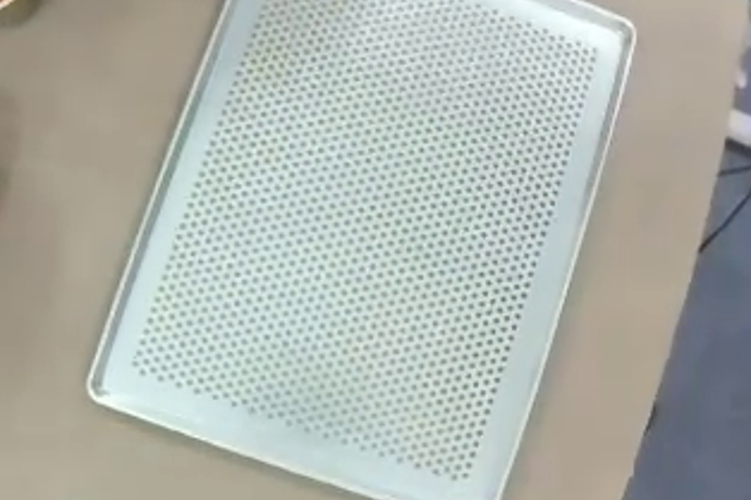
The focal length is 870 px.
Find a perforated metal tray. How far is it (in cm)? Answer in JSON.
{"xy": [340, 300], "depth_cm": 61.9}
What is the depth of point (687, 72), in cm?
63.3
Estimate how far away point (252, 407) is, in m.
0.614
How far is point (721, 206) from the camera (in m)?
1.530
